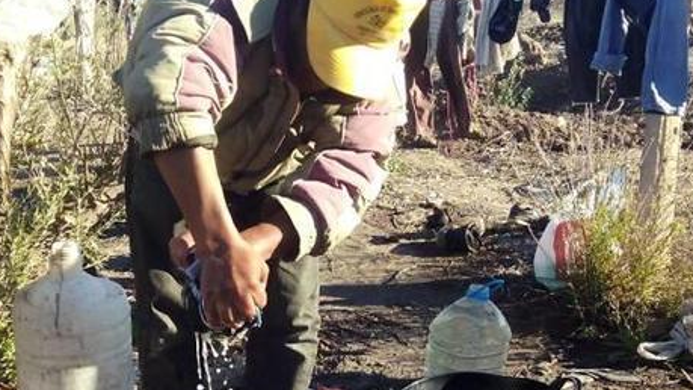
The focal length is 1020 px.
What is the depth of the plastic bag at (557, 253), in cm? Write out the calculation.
Edges: (566, 218), (545, 287)
Real size: about 37.1 cm
Size in pixels = sqrt((566 - 545)^2 + (287 - 218)^2) = 72 px
Distance from the camera = focal length * real size / size in pixels = 1020 * 37.1 / 72 = 525.6 cm
